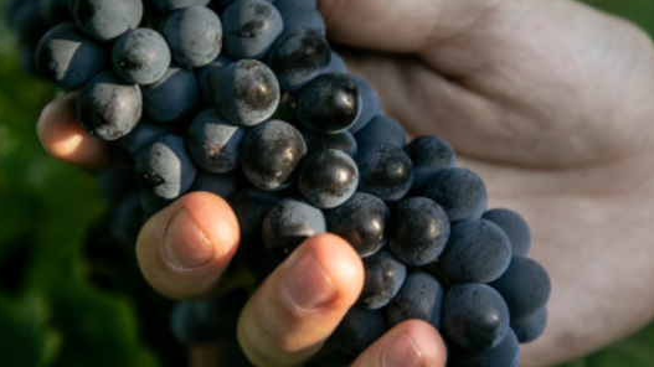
Q: What width must the gripper clear to close on the single grape at pixel column 165, row 170? In centimetres, please.
A: Around 1.6 centimeters, I'd say.
Q: Could you tell me whether the dark purple grape at pixel column 474, row 316 would fit into a gap 3 centimeters wide?
A: yes
Q: For this image, determine the depth of the dark purple grape at pixel column 474, row 316. In centimetres, please.
A: About 26.9 centimeters.
Q: Could you estimate how far the single grape at pixel column 165, row 170 is from the camera? In centimetres, please.
A: Around 27.6 centimeters.
